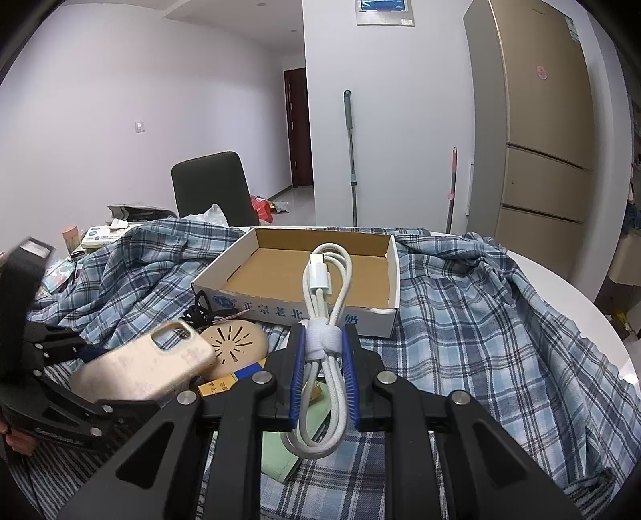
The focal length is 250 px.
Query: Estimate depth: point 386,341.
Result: 24.3 cm
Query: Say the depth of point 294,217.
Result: 289.4 cm
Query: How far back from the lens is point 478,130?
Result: 94.6 cm
